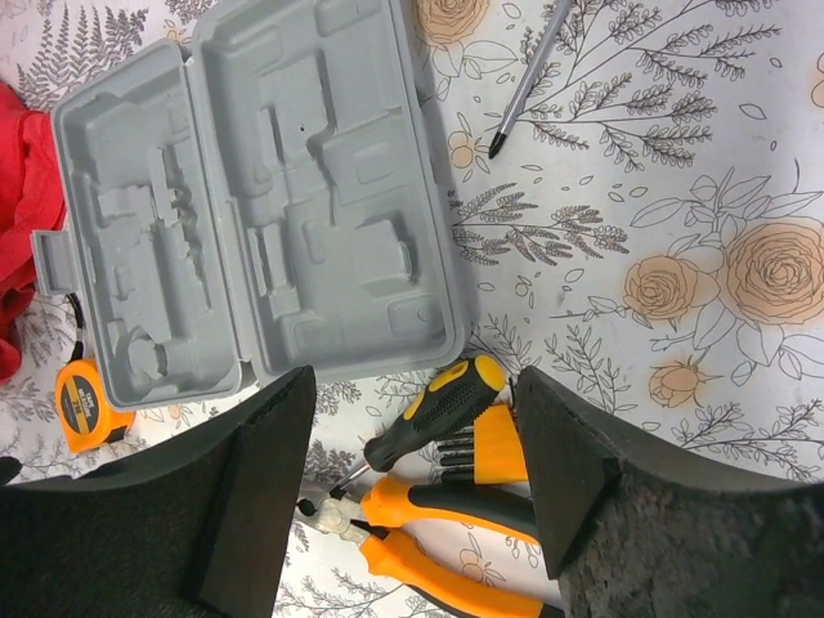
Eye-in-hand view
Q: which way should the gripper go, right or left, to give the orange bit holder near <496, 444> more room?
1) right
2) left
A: 2) left
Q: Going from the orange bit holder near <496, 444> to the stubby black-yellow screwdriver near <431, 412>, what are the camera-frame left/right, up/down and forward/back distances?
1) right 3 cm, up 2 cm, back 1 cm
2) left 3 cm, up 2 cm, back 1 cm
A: 2) left 3 cm, up 2 cm, back 1 cm
